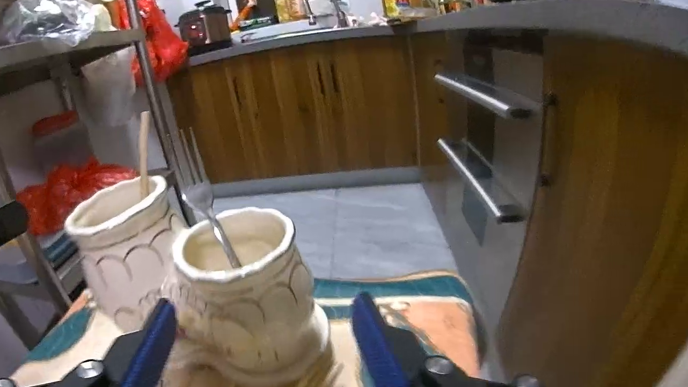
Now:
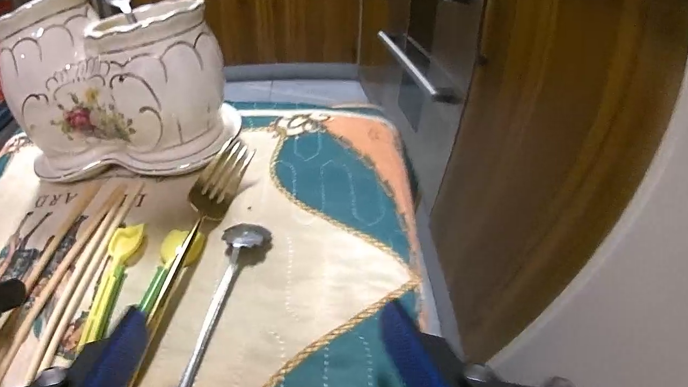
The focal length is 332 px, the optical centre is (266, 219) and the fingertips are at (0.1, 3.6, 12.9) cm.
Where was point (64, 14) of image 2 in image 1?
[149, 232]
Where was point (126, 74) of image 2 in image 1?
[225, 316]
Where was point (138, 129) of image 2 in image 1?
[236, 353]
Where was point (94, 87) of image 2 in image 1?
[190, 315]
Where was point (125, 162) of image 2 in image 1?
[220, 368]
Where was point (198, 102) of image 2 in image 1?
[293, 331]
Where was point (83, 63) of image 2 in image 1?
[176, 288]
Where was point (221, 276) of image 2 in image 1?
out of view
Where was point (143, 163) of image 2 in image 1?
[239, 374]
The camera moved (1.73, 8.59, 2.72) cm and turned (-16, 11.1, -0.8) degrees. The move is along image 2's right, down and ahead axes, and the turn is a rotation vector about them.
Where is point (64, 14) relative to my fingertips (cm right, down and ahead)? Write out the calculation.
Same point in image 1: (149, 232)
Lens distortion: too large to triangulate
Depth by eye ≈ 15.5 cm
Right of the camera ≈ -13.2 cm
Down from the camera ≈ -13.4 cm
From the fingertips = (right, down, depth) − fingertips = (-13.2, -13.4, 15.5) − (0.1, 3.6, 12.9) = (-13.3, -17.0, 2.6) cm
Between the fingers? no
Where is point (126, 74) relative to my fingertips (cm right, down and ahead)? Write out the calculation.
Same point in image 1: (225, 316)
Lens distortion: too large to triangulate
Depth by eye ≈ 16.3 cm
Right of the camera ≈ -7.9 cm
Down from the camera ≈ -8.2 cm
From the fingertips = (right, down, depth) − fingertips = (-7.9, -8.2, 16.3) − (0.1, 3.6, 12.9) = (-8.0, -11.8, 3.4) cm
Between the fingers? no
